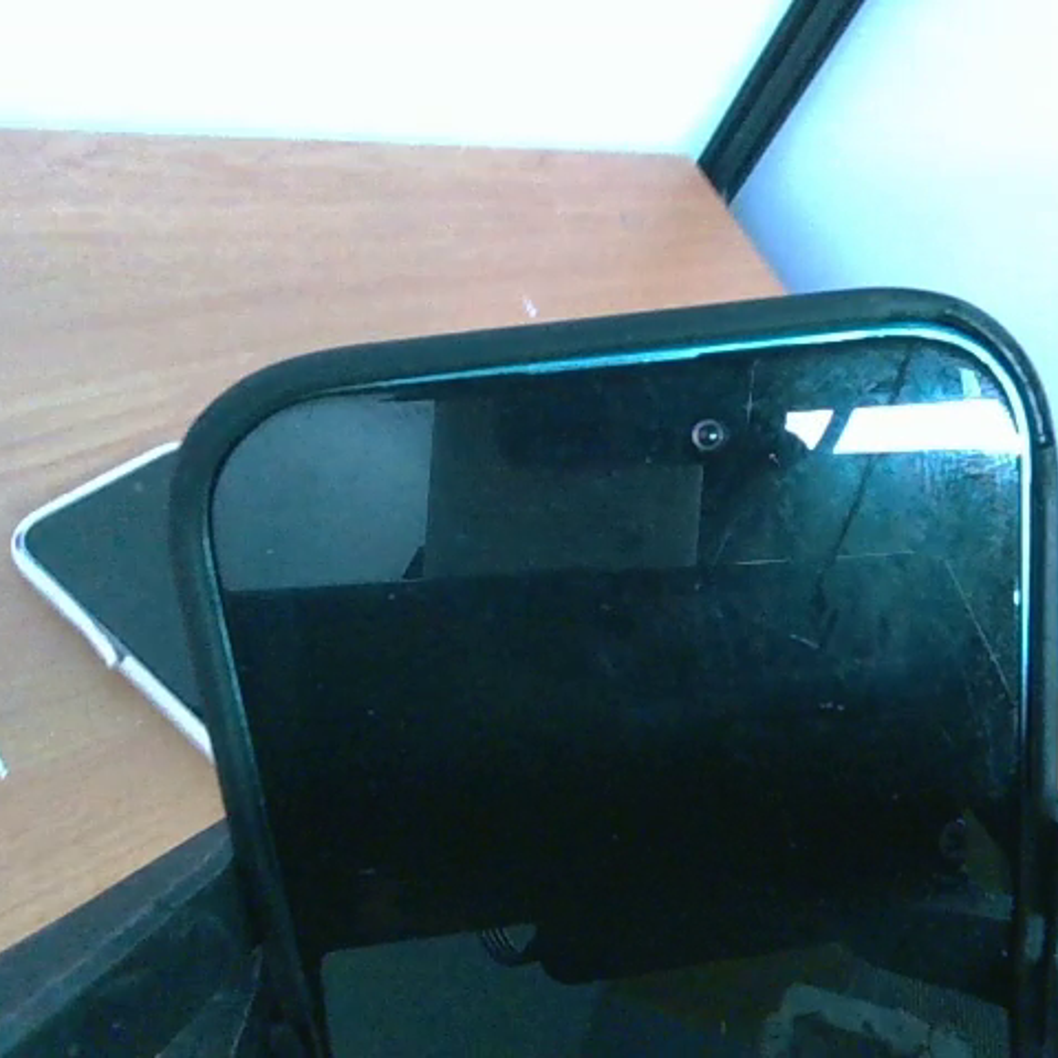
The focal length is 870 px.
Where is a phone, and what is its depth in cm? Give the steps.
Position in the image: (622, 644)
Opposite edges: (200, 679), (1056, 671)
Size in the image = √((1056 - 200)² + (679 - 671)²) = 856 px
Actual size ≈ 7.5 cm
Distance from the camera = focal length · actual size / size in the image = 870 · 7.5 / 856 = 7.6 cm
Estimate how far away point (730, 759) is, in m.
0.077
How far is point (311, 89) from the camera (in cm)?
44.5
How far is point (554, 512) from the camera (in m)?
0.073
